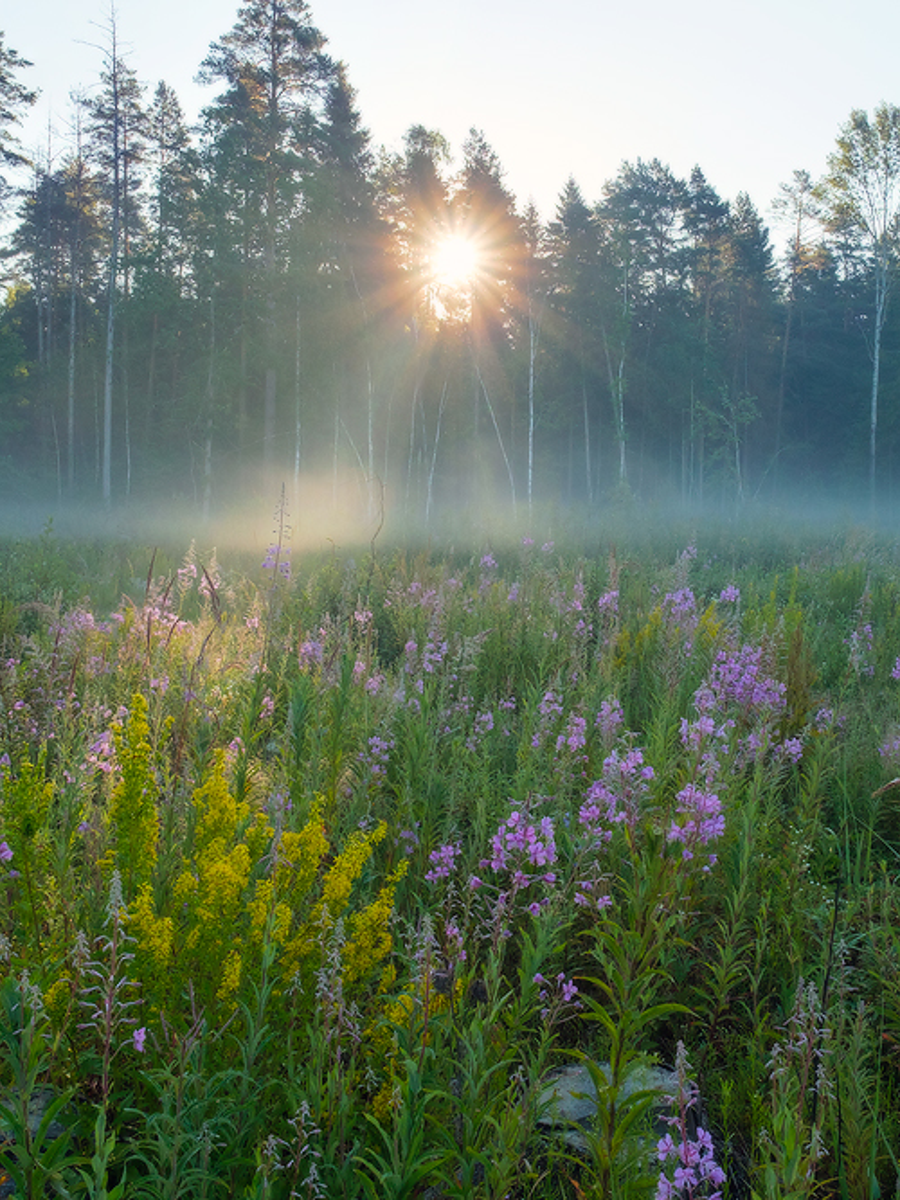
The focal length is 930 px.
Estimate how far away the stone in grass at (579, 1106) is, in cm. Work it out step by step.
Edge pixels: (538, 1097), (673, 1096)
Physical size ≈ 27.5 cm
Size in pixels = √((673 − 538)² + (1097 − 1096)²) = 135 px
Distance = focal length × physical size ÷ size in pixels = 930 × 27.5 ÷ 135 = 189.4 cm
